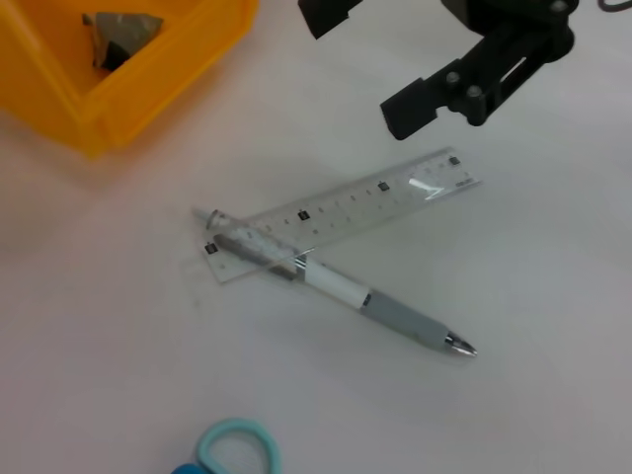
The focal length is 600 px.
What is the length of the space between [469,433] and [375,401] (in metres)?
0.04

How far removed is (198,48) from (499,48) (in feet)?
0.51

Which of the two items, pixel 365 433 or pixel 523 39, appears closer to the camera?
pixel 523 39

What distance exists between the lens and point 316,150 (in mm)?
334

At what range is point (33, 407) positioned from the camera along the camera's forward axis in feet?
0.80

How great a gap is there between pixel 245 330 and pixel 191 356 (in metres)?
0.03

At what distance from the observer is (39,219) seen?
0.941ft

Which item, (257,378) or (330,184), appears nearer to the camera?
(257,378)

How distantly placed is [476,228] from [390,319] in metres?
0.08

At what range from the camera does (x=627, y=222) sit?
338mm

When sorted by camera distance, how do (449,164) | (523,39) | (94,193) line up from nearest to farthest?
(523,39) < (94,193) < (449,164)

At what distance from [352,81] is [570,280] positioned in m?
0.17

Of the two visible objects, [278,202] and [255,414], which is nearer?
[255,414]

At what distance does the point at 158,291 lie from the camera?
0.28 metres

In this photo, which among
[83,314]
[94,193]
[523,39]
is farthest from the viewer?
[94,193]

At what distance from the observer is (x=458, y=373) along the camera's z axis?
0.28 m

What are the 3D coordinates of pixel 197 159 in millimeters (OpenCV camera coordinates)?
(-59, -43, 319)

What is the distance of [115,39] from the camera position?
1.036ft

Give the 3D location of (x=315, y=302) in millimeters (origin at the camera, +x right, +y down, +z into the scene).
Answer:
(3, 30, 284)

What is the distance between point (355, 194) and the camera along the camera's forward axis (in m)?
0.32

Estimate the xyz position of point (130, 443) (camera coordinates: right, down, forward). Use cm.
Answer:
(-7.1, 8.2, 24.2)

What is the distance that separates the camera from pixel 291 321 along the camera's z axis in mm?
278
